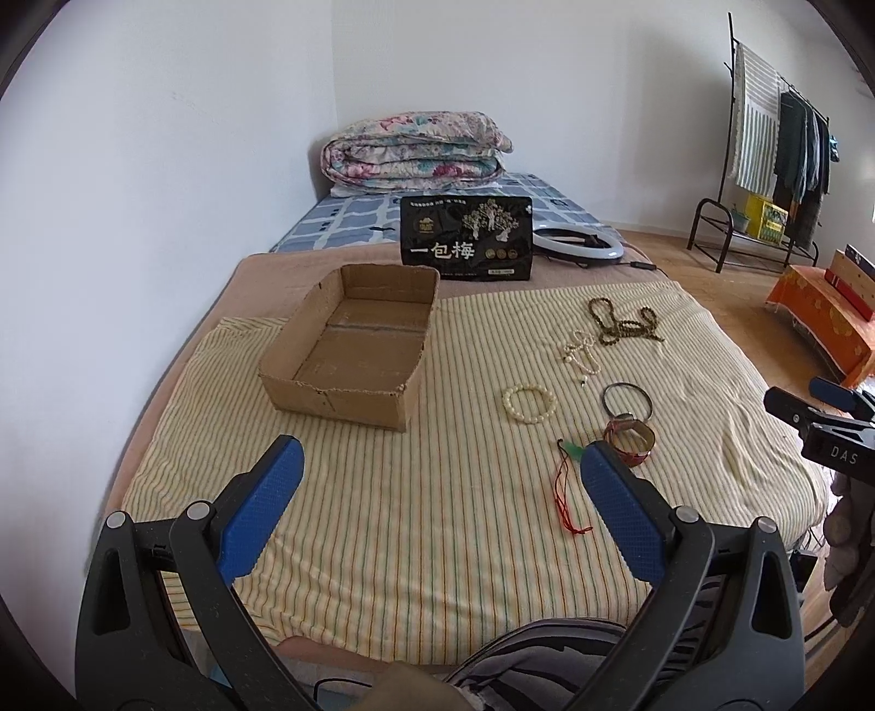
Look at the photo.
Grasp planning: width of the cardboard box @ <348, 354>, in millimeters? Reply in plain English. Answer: For the cardboard box @ <348, 354>, the width is 183 mm.
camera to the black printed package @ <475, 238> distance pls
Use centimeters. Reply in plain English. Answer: Along the camera's viewing axis, the black printed package @ <475, 238> is 57.4 cm out.
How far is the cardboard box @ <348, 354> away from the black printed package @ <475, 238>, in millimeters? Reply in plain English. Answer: The segment joining the cardboard box @ <348, 354> and the black printed package @ <475, 238> has a length of 306 mm.
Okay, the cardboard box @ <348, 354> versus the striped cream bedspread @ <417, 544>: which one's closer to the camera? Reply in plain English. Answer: When the cardboard box @ <348, 354> and the striped cream bedspread @ <417, 544> are compared by distance to the camera, the closer is the striped cream bedspread.
